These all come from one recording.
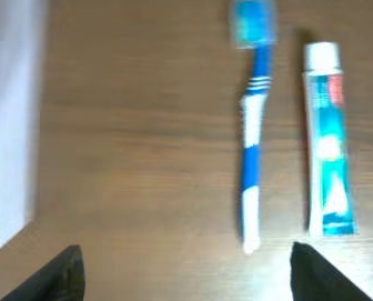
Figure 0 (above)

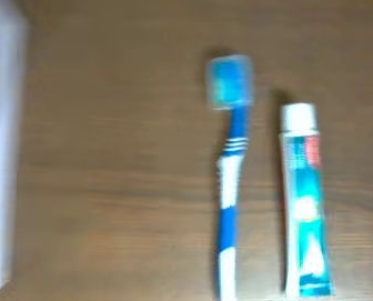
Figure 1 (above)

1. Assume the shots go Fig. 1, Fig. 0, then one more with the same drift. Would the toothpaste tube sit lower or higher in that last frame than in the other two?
higher
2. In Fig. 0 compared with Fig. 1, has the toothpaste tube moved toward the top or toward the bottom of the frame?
toward the top
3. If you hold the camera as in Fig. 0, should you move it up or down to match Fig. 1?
up
